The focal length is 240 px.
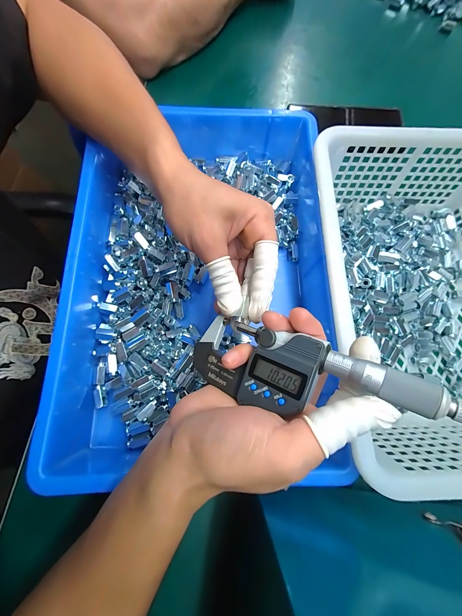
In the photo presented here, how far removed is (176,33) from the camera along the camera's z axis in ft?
1.08

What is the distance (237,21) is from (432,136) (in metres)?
0.40

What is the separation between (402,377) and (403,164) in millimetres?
260

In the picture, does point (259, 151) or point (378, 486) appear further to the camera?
point (259, 151)

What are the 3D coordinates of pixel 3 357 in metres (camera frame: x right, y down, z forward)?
(-0.237, 0.052, 0.255)

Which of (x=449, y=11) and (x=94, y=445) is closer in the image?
(x=94, y=445)

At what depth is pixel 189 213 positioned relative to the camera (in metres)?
0.17

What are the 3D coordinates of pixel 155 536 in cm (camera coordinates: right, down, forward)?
(-3.8, 11.6, 12.5)

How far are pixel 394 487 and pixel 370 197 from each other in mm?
300

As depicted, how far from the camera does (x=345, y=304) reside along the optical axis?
19.5 cm

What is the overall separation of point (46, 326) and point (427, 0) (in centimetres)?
80.6

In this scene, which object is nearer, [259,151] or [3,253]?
[3,253]

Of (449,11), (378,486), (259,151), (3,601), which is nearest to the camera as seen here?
(378,486)

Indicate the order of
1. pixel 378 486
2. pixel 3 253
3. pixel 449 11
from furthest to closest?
pixel 449 11 → pixel 3 253 → pixel 378 486

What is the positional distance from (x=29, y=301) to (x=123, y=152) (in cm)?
21.0

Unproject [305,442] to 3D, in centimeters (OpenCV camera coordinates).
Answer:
(3.4, 6.2, 11.2)

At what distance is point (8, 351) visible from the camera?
0.864 ft

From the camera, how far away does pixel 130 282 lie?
257 millimetres

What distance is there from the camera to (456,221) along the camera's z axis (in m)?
0.31

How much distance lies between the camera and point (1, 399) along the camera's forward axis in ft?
0.78

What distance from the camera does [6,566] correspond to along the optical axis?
0.649 ft

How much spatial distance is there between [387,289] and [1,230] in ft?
1.34

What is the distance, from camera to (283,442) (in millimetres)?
112
